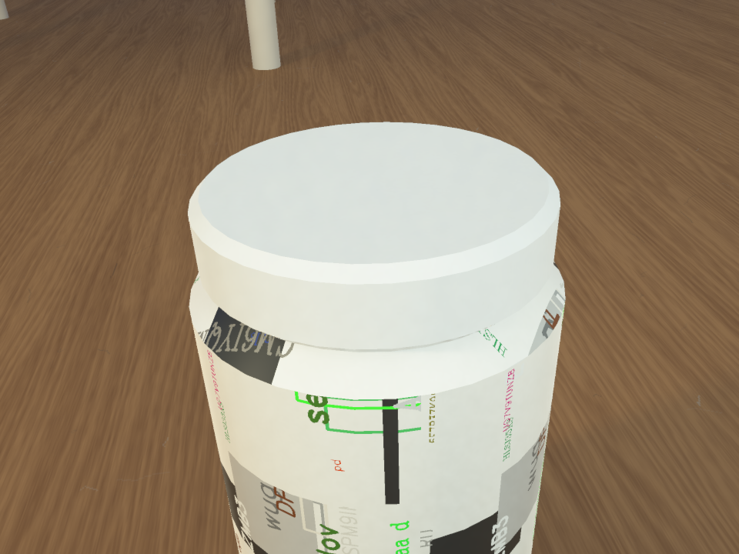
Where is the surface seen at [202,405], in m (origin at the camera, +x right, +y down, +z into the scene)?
(-0.064, 0.049, 0.262)

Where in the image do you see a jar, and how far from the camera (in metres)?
[379, 338], 0.098 metres

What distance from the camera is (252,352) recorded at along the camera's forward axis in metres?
0.107

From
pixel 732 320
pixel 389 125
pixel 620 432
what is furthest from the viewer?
pixel 732 320

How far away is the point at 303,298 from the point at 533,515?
0.251 ft

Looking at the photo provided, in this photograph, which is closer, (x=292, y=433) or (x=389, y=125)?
(x=292, y=433)

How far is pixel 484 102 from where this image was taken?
0.572 meters

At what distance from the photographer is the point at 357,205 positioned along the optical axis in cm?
11.0

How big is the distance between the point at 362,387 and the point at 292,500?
2.9cm

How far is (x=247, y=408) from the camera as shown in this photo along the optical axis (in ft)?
0.362

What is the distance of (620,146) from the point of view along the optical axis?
476mm

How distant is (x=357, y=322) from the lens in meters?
0.097

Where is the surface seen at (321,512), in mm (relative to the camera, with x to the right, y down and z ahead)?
(-8, 39, 115)

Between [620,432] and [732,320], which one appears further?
[732,320]

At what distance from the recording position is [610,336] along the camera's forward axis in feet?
0.953

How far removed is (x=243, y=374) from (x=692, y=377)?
21.6 centimetres

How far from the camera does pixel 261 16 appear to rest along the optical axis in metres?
0.661

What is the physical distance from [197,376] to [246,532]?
150mm
